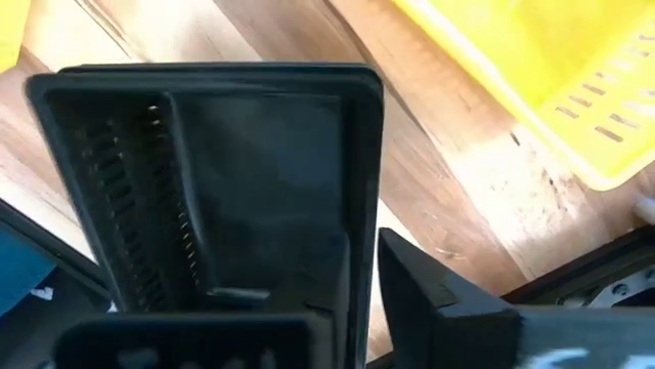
camera-to-point at (x=34, y=180) distance: 19.8 centimetres.
camera-to-point at (x=567, y=99) distance: 16.9 centimetres.
camera-to-point at (x=302, y=188) distance: 17.7 centimetres.
camera-to-point at (x=609, y=153) distance: 13.9 centimetres.
camera-to-point at (x=23, y=323) distance: 59.8 centimetres.
camera-to-point at (x=112, y=139) distance: 13.0 centimetres.
the point at (x=442, y=244) range from camera: 22.1 centimetres.
